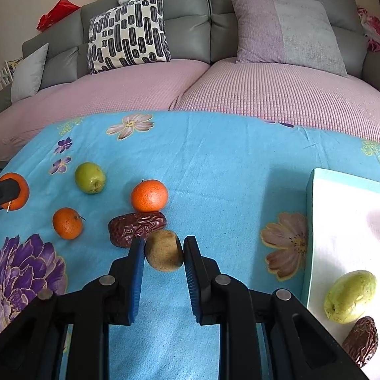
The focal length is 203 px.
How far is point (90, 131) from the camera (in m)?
0.35
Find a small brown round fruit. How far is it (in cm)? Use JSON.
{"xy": [164, 250], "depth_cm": 10.9}
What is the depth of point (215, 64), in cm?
63.1
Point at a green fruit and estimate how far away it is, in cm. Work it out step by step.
Pixel: (90, 177)
Endpoints: (90, 161), (90, 194)
Apparent size = 194 − 161 = 33 px
True size ≈ 4.1 cm
Depth = focal length × true size / apparent size = 203 × 4.1 / 33 = 25.2 cm
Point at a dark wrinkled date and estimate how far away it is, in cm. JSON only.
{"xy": [137, 229], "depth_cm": 17.8}
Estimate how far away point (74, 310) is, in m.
0.06
